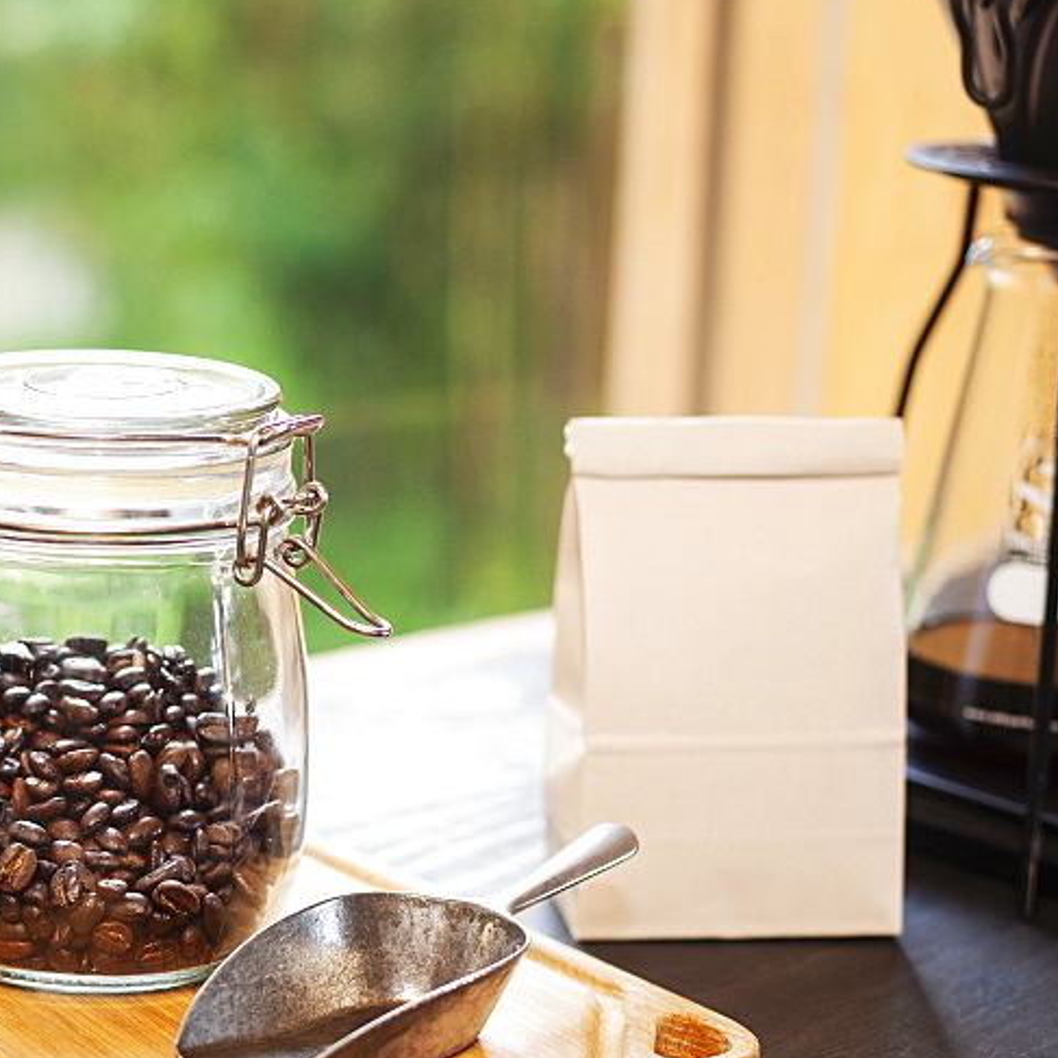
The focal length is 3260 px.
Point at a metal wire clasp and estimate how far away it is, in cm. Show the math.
Position in the image: (292, 544)
Edges: (255, 431), (359, 635)
Size in pixels = √((359 − 255)² + (635 − 431)²) = 229 px
Physical size ≈ 5.6 cm
Distance from the camera = focal length × physical size ÷ size in pixels = 3260 × 5.6 ÷ 229 = 79.7 cm
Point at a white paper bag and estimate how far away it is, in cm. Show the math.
Position in the image: (733, 674)
Edges: (724, 418), (737, 935)
Size in pixels = √((737 − 724)² + (935 − 418)²) = 517 px
Physical size ≈ 13.9 cm
Distance from the camera = focal length × physical size ÷ size in pixels = 3260 × 13.9 ÷ 517 = 87.6 cm
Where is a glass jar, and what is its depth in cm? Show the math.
Position in the image: (96, 661)
Edges: (79, 987), (109, 353)
Size in pixels = √((109 − 79)² + (987 − 353)²) = 635 px
Physical size ≈ 15.6 cm
Distance from the camera = focal length × physical size ÷ size in pixels = 3260 × 15.6 ÷ 635 = 80.1 cm
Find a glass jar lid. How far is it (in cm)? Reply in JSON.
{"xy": [116, 459], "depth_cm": 78.0}
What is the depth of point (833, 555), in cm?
87.5
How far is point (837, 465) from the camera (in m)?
0.874
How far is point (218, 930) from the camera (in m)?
0.810
